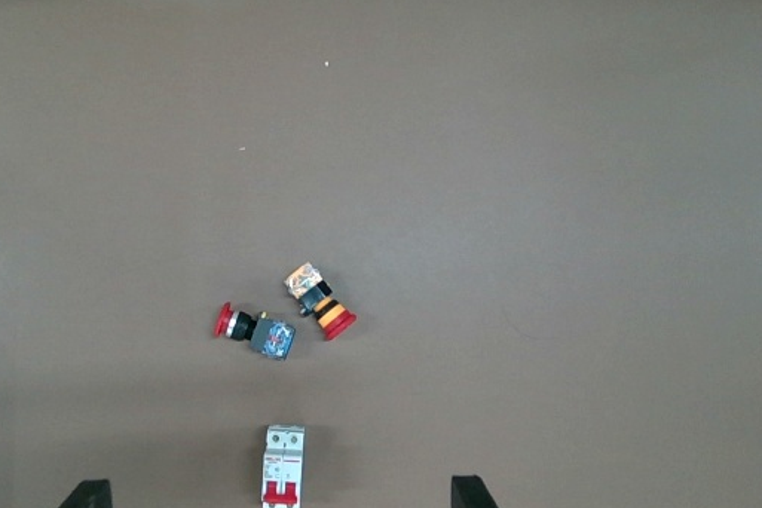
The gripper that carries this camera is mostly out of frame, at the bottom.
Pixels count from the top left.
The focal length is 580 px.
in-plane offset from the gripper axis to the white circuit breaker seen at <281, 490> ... left: 0.02 m, down: 0.18 m
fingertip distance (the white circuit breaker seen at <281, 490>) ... 0.39 m
